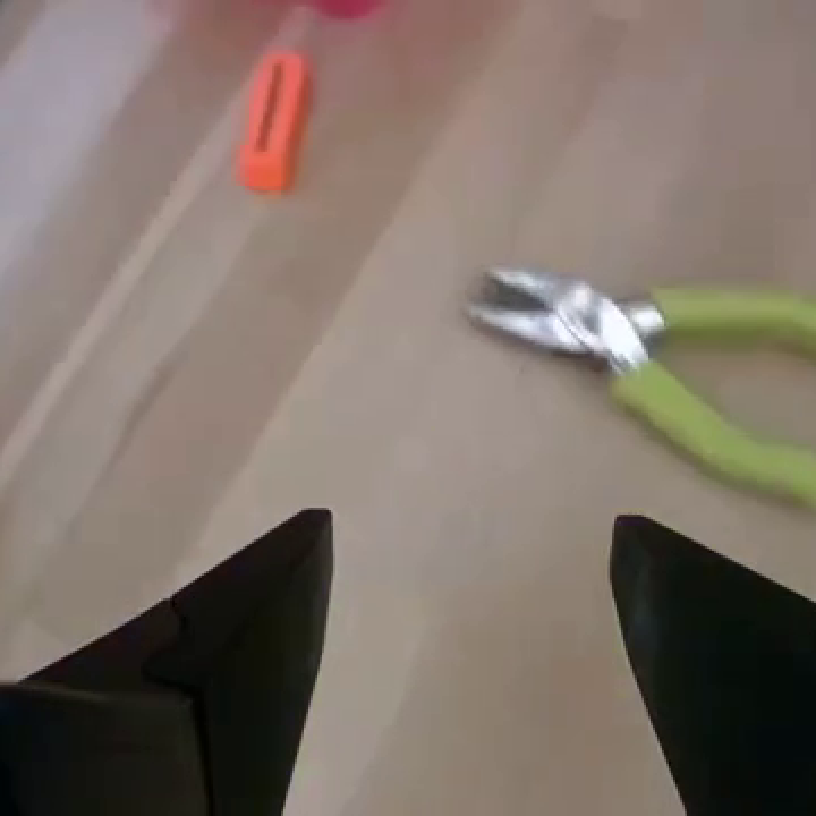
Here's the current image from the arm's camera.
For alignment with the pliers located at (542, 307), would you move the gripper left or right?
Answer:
Right
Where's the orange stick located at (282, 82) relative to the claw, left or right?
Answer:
Left
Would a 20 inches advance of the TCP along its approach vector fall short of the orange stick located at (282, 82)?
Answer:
No
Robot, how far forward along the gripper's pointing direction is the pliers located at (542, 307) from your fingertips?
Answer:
15.9 centimeters
